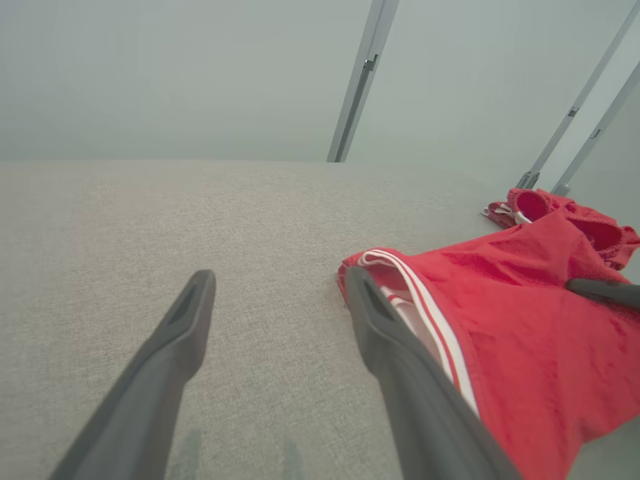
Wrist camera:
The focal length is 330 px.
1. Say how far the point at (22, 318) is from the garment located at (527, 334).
31.0 centimetres
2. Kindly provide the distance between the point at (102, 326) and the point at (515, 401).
23.6 centimetres
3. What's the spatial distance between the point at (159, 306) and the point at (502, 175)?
137.1 centimetres
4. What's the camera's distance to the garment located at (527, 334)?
22.7 centimetres
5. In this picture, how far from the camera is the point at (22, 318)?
15.9 centimetres
